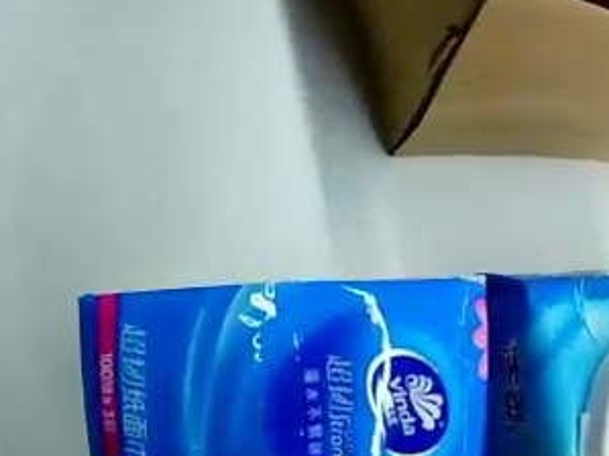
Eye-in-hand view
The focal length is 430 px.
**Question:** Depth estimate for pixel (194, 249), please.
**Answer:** Looks like 149 millimeters.

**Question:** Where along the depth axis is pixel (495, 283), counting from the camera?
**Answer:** 110 millimeters.

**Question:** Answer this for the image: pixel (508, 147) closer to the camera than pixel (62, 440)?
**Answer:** nope

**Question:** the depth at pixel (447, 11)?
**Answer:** Its depth is about 103 millimeters.

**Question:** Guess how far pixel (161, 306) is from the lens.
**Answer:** Close to 83 millimeters.

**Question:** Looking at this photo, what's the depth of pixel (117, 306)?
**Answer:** Maybe 83 millimeters.

